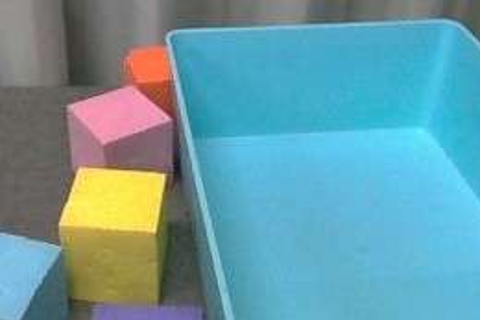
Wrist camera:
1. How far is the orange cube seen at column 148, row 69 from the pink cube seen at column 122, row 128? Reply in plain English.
Straight-line distance, the orange cube seen at column 148, row 69 to the pink cube seen at column 122, row 128: 10.0cm.
